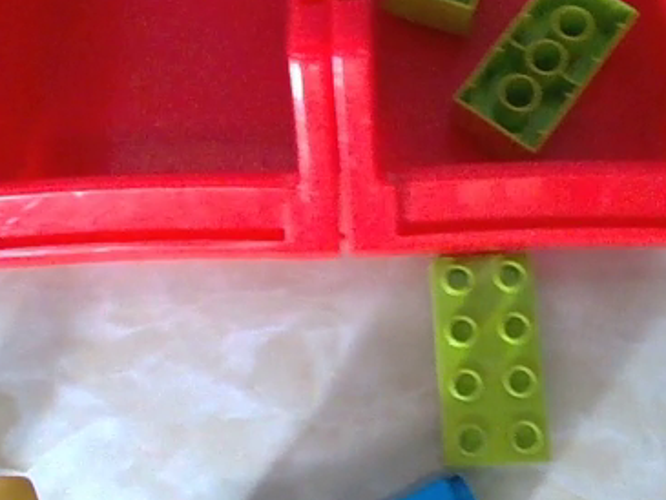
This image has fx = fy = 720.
[INFO] the containers at (320, 190) depth from viewpoint (cm): 20.3
[INFO] spatial distance the point at (385, 197) to the containers at (320, 190) (cm): 1.9
[INFO] the point at (385, 197) distance from lens (cm): 20.2
[INFO] the point at (294, 387) depth estimate (cm): 23.8
[INFO] the point at (294, 243) distance from lens (cm): 21.6
[INFO] the point at (52, 457) depth value (cm): 23.9
[INFO] depth reading for the point at (41, 31) (cm): 26.5
